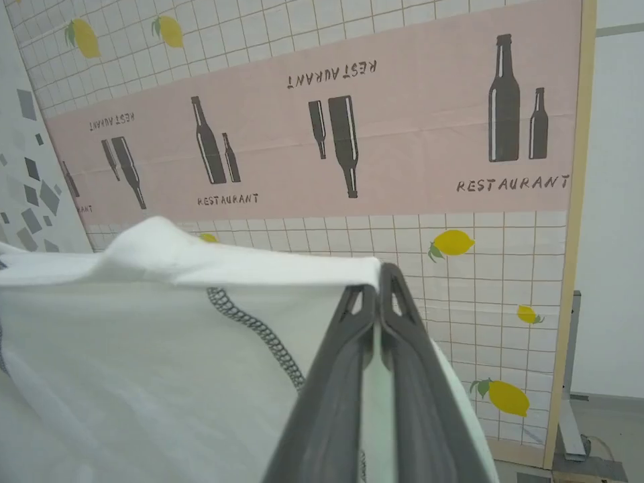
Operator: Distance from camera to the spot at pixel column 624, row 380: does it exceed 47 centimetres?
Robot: yes
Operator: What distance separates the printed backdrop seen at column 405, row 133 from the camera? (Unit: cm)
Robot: around 54.9 centimetres
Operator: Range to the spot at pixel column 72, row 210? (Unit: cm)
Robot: around 97.7 centimetres
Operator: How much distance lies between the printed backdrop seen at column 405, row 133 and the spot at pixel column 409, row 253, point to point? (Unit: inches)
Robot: around 8.5 inches
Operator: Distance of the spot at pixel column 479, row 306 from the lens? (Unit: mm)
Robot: around 588 millimetres
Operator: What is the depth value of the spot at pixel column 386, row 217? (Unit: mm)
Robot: around 609 millimetres
